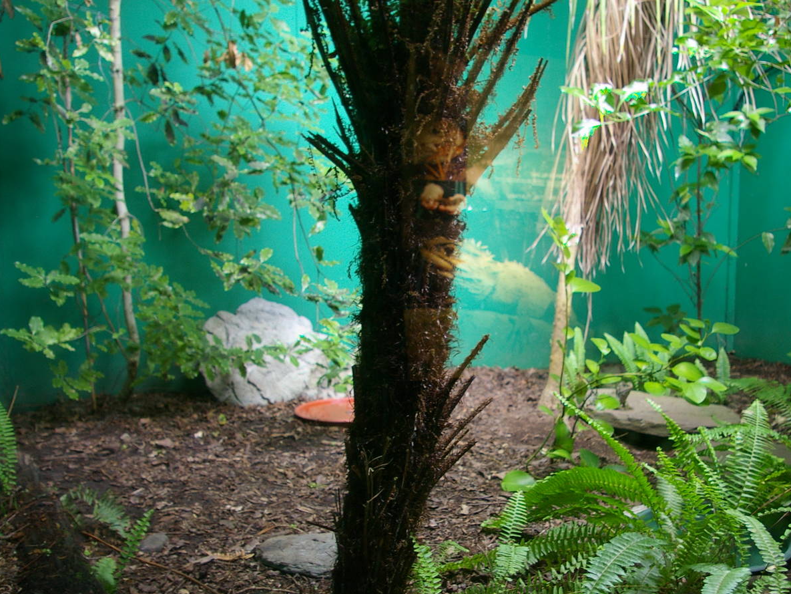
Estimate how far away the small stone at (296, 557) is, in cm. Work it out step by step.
Opposite edges: (257, 556), (337, 553)
Physical size ~ 18.7 cm
Size in the image = sqrt((337 - 257)**2 + (556 - 553)**2) = 80 px
Focal length ~ 800 px
Depth = focal length * physical size / size in the image = 800 * 18.7 / 80 = 187.0 cm
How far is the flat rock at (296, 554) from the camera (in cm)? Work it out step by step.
Opposite edges: (256, 553), (336, 553)
Physical size ~ 18.8 cm
Size in the image = 336 - 256 = 80 px
Depth = focal length * physical size / size in the image = 800 * 18.8 / 80 = 188.0 cm
